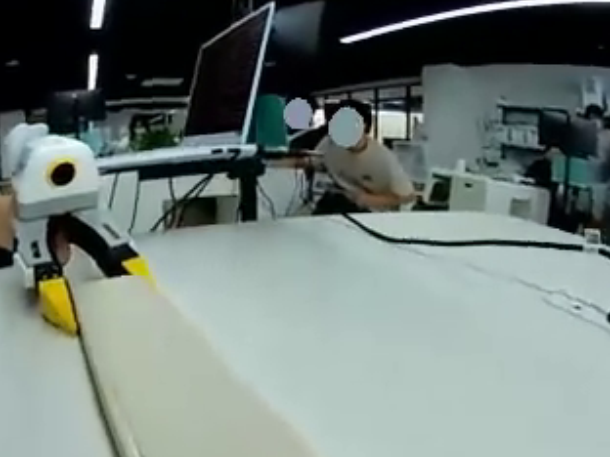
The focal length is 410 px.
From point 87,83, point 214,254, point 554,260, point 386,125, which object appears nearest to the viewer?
point 214,254

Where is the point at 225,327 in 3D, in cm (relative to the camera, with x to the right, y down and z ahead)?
(-5.3, 6.6, 26.6)

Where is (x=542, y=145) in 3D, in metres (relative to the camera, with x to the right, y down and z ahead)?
(2.145, -0.856, 3.257)

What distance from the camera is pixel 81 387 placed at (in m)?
0.181

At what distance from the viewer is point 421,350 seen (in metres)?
0.246

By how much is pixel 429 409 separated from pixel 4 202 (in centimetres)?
40.4

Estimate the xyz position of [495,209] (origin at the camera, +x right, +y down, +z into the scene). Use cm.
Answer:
(151.6, -21.3, 305.6)

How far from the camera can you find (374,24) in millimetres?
4451

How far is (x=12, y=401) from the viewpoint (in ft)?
0.529

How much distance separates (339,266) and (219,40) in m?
0.582

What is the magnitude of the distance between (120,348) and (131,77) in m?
5.829

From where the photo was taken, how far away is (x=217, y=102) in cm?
71.1

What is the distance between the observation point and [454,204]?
3.235 m

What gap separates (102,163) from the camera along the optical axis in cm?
51.4

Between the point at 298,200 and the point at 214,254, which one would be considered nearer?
the point at 214,254

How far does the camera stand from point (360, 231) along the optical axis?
610 millimetres

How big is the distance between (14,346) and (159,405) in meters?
0.162

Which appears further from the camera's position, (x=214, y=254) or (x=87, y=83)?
(x=87, y=83)

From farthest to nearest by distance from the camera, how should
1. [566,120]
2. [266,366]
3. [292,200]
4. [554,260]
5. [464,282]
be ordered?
[566,120] → [292,200] → [554,260] → [464,282] → [266,366]

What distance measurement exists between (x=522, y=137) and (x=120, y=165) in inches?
199.12

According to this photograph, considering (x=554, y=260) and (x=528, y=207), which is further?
(x=528, y=207)

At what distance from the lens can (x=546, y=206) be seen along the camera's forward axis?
3.359m

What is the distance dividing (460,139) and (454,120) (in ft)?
0.947
